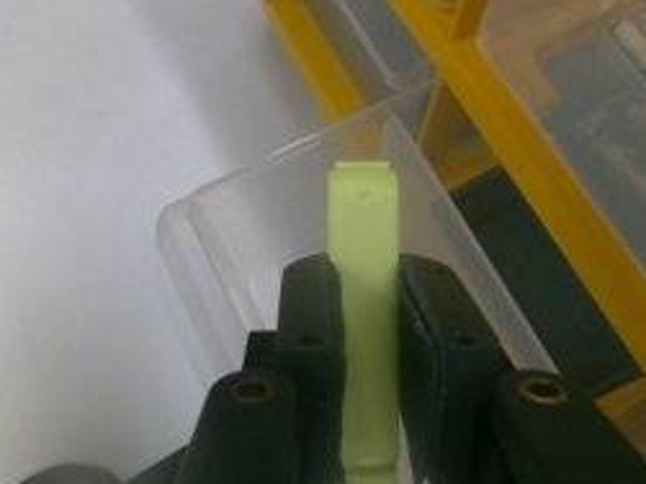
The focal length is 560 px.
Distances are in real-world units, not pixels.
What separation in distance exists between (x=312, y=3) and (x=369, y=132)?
0.13 m

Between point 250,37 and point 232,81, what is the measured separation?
28 mm

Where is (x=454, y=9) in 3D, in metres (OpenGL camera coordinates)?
(0.035, 0.063, -0.154)

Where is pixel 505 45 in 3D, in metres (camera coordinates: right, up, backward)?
(0.046, 0.050, -0.144)

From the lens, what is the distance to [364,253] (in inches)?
3.49

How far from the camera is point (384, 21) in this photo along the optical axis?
179 millimetres

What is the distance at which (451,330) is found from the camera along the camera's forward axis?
7.5cm

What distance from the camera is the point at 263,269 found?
0.16m

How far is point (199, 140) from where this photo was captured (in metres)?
0.28

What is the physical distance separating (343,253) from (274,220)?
0.08 meters

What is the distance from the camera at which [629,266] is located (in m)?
0.13

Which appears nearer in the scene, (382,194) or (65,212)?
(382,194)

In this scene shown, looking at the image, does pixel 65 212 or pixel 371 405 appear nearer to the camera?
pixel 371 405

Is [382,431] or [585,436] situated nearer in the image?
[585,436]

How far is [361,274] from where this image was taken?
8.9cm

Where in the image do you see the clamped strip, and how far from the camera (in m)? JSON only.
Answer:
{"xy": [364, 333], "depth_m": 0.090}

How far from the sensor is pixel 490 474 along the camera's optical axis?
0.229 ft

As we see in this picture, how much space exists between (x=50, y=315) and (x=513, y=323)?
0.21m
